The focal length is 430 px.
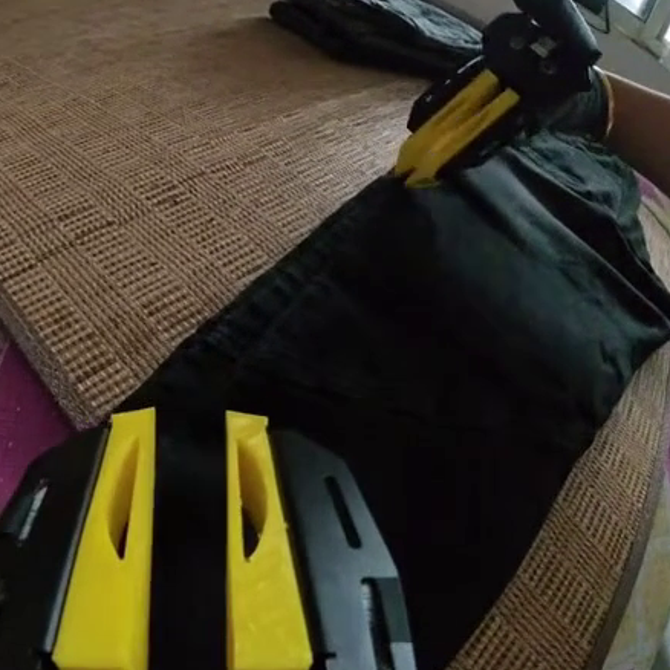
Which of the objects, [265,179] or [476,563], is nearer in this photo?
[476,563]

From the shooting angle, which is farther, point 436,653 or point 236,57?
point 236,57

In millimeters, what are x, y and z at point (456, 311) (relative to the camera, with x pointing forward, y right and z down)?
(362, 101, -21)

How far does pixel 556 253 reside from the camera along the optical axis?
1.608 feet

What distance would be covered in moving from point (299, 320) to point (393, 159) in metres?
0.277

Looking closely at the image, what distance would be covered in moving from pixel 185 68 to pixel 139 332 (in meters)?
0.452

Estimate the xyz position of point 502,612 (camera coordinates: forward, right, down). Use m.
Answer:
(0.238, 0.120, 0.165)

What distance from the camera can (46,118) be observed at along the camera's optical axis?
0.375 m

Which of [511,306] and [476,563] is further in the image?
[511,306]

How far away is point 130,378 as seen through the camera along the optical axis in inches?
9.43

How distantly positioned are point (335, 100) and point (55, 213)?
396mm

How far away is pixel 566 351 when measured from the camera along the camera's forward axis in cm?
39.1

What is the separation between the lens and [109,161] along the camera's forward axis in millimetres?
351

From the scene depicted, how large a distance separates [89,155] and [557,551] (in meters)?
0.512

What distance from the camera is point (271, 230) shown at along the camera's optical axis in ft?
1.158

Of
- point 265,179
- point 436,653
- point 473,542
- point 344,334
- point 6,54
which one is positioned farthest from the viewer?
point 6,54

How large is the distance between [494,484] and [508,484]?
0.043 ft

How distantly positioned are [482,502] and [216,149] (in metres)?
0.381

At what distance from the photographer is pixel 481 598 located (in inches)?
9.27

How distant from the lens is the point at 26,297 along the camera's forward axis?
24.1cm

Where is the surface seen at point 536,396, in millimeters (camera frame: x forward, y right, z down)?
(338, 163, 43)

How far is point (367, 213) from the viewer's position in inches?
15.72

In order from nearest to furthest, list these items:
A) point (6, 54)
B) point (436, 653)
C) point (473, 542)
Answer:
point (436, 653) → point (473, 542) → point (6, 54)
